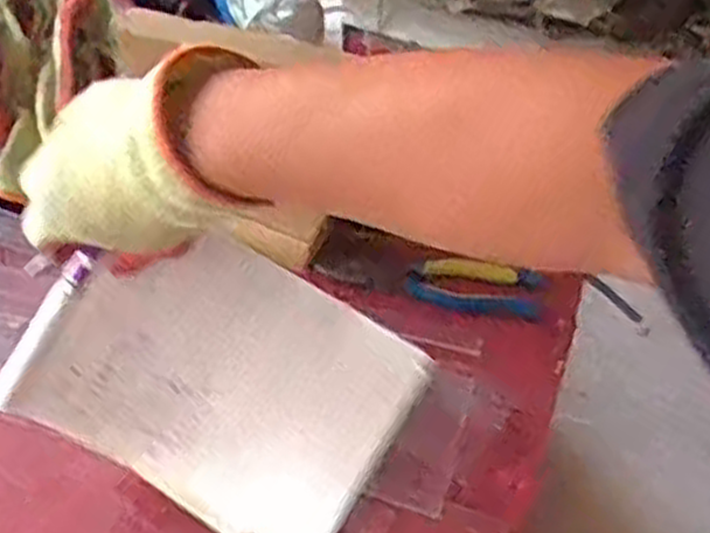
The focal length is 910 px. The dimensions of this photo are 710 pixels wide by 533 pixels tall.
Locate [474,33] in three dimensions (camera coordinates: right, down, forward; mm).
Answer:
(361, -703, 2761)

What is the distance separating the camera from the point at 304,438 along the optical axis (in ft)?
2.193

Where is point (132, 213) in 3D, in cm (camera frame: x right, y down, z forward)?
(-12.0, -2.9, 49.3)

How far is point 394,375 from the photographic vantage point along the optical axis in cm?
67.2

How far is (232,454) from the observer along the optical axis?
0.660 meters

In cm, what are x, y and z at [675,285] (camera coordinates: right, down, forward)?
(11.3, 0.7, 32.3)

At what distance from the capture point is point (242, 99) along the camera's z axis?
446mm

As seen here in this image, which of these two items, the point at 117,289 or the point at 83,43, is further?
the point at 83,43

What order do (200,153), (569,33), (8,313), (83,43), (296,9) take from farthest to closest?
(569,33) → (296,9) → (83,43) → (8,313) → (200,153)

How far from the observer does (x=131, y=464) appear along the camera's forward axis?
2.148 ft

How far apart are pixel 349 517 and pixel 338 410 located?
77 mm

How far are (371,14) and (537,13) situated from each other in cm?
51.5

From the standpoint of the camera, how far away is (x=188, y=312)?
651mm

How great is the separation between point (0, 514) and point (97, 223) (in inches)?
10.48

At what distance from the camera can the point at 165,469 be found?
65.2 cm

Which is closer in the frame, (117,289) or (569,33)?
(117,289)

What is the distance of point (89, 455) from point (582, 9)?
2.268 m

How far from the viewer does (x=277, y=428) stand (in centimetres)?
66.7

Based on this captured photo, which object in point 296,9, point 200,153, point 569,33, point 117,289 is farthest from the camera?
point 569,33

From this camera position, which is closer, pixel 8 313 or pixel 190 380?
pixel 190 380

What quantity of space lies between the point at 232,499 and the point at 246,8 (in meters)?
0.489

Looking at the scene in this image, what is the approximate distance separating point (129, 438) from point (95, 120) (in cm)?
25.0

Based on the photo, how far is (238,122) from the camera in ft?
1.465
